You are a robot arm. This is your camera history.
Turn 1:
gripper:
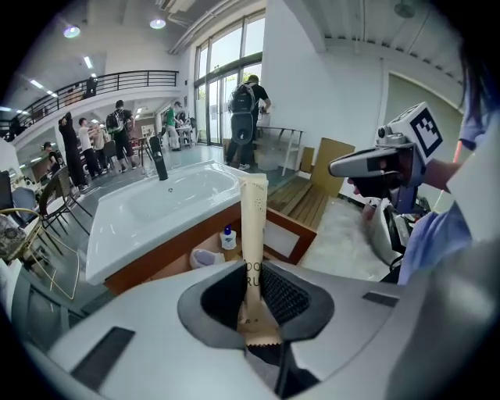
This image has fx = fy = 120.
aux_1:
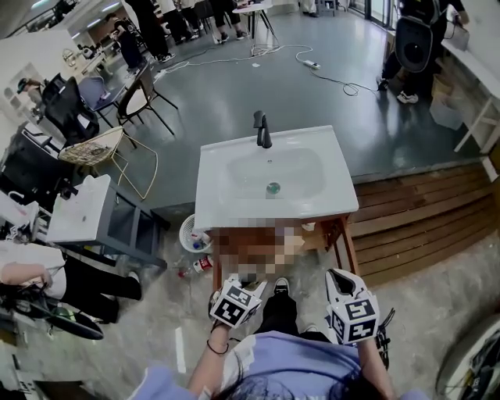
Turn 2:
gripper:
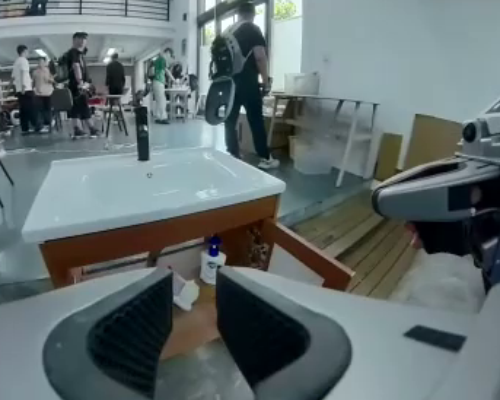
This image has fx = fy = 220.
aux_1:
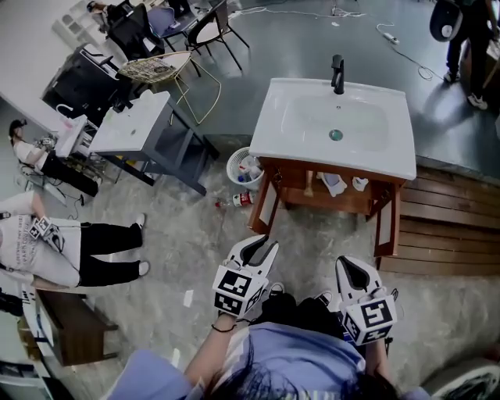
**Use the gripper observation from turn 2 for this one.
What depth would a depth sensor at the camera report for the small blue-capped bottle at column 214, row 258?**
Roughly 0.66 meters from the viewpoint.

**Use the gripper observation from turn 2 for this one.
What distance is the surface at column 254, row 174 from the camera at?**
I'd estimate 0.65 meters.

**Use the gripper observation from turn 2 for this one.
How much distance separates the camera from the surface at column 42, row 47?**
Looks like 2.86 meters.

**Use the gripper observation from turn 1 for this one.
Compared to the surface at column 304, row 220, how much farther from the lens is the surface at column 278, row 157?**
Depth difference is 0.90 meters.

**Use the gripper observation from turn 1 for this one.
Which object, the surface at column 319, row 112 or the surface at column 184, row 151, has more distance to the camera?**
The surface at column 184, row 151 is the farther one.

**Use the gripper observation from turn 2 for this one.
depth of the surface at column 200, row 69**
The camera is 4.60 meters from the surface at column 200, row 69.

